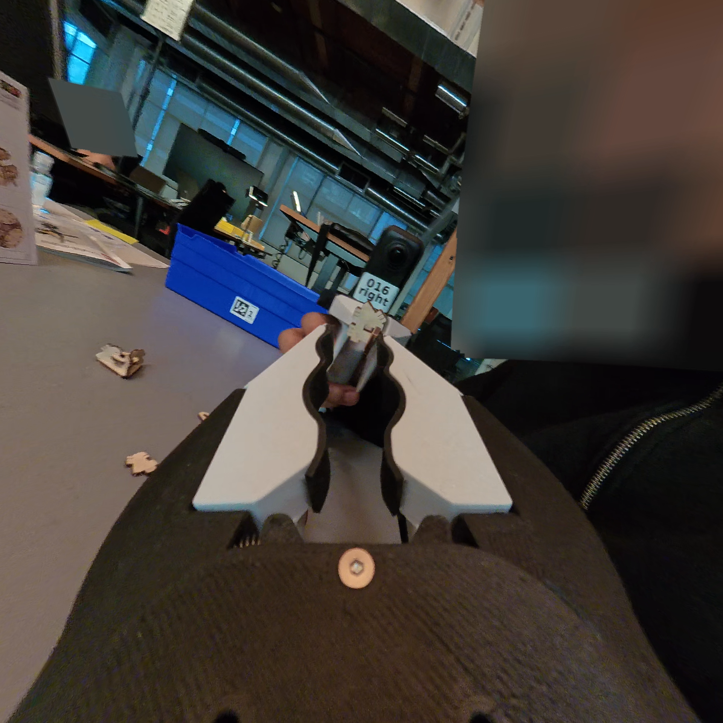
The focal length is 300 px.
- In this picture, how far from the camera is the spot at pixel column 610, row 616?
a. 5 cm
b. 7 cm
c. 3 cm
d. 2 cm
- a.
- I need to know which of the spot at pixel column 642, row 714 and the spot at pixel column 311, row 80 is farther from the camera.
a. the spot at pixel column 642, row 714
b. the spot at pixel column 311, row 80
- b.
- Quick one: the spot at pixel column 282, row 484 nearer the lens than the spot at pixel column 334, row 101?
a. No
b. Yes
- b.
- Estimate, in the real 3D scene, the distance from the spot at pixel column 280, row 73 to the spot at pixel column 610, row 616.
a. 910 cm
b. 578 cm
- b.
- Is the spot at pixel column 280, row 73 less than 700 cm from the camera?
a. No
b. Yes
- b.
